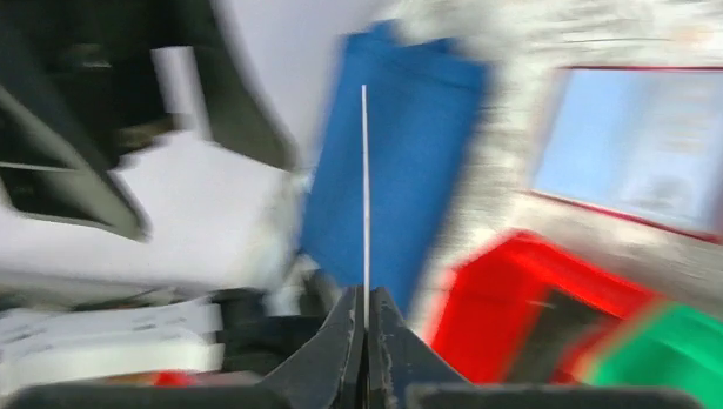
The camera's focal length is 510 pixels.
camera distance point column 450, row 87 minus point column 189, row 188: -31.7 cm
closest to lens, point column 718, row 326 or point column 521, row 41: Point column 718, row 326
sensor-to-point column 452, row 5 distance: 53.2 cm
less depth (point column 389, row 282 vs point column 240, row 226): Point column 389, row 282
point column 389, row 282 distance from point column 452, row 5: 29.2 cm
